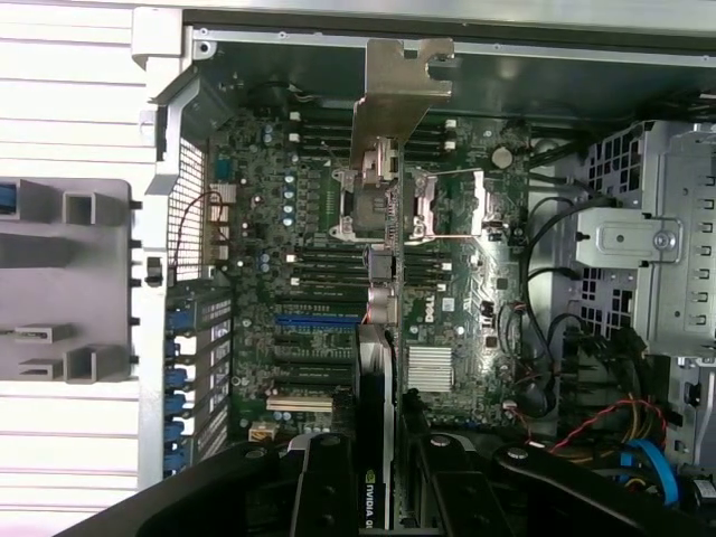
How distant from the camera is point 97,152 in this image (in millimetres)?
447

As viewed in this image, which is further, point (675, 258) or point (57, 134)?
point (57, 134)

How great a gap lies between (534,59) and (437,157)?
14.6 centimetres

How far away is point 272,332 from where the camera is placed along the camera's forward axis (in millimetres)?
435

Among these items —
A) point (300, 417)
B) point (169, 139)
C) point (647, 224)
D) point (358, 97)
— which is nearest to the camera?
point (169, 139)

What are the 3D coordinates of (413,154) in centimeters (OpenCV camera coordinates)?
(5.5, -11.5, 42.7)

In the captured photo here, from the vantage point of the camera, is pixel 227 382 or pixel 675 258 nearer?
pixel 675 258

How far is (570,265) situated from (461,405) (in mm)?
180

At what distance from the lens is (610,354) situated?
0.355m

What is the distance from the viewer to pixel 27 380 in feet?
1.411

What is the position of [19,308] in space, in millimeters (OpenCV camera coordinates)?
(-345, 35, 445)

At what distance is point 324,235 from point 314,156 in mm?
78

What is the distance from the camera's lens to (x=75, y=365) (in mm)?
416

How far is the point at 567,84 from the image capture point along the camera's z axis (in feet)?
1.099

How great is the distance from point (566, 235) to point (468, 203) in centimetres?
10.8

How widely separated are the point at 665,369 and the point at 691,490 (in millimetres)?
89

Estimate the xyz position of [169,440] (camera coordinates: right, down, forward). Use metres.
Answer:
(-0.132, 0.117, 0.307)

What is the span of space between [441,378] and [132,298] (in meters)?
0.325

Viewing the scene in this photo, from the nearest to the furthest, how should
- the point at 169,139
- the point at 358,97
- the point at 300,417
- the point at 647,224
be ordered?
the point at 169,139 → the point at 647,224 → the point at 358,97 → the point at 300,417

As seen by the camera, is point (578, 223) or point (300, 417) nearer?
point (578, 223)

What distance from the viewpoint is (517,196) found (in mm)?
433

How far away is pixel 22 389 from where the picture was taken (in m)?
0.456

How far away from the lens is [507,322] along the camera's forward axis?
0.435m
